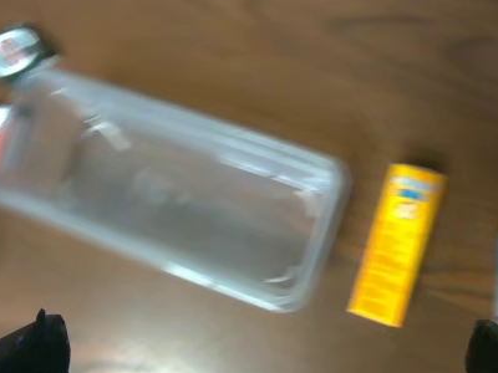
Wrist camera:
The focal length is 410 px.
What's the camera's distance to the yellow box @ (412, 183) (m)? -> 0.364m
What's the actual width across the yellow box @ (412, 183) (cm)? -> 4.6cm
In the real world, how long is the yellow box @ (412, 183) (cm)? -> 14.3cm
